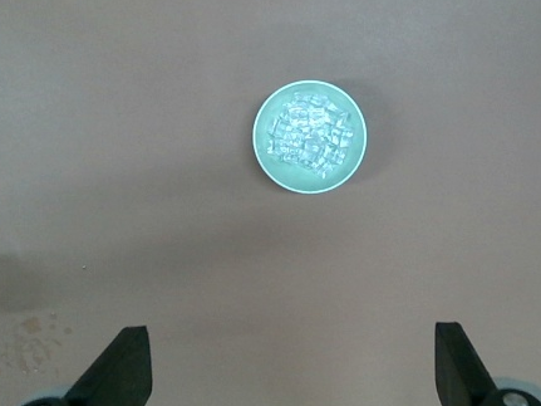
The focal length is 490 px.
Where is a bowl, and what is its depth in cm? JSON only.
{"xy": [290, 176], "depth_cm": 59.8}
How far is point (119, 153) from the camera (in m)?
0.621
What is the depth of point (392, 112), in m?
0.619
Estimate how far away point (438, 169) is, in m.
0.631
